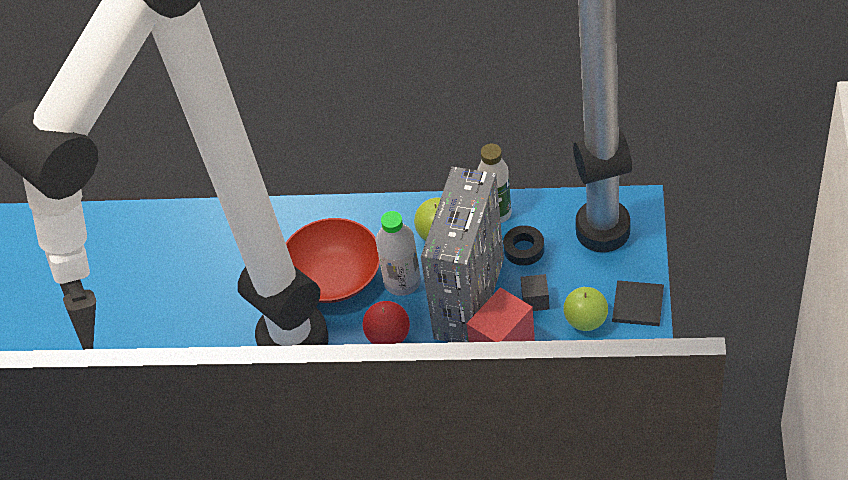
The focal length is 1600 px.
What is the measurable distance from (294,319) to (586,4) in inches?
23.38

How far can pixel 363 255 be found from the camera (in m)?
2.400

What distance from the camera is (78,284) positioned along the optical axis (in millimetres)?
1852

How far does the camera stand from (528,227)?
239.4 centimetres

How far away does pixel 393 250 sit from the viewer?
2279 mm

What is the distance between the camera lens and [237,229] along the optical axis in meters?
2.060

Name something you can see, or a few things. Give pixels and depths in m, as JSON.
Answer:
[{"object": "cube", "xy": [535, 291], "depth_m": 2.300}, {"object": "box", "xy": [462, 252], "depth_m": 2.148}]

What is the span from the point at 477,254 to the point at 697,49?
62.50 inches

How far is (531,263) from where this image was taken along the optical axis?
2.374 meters

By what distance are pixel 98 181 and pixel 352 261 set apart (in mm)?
1303

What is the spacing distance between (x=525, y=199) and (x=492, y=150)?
151 millimetres

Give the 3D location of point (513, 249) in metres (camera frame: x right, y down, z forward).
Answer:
(0.133, 0.014, 2.372)

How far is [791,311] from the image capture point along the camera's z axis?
3167mm

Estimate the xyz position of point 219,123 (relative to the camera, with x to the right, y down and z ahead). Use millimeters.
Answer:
(-241, -137, 1882)

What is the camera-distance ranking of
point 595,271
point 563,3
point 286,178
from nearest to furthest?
point 595,271 < point 286,178 < point 563,3

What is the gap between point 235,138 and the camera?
1.918m

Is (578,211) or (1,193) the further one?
(1,193)

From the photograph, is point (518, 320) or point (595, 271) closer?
point (518, 320)
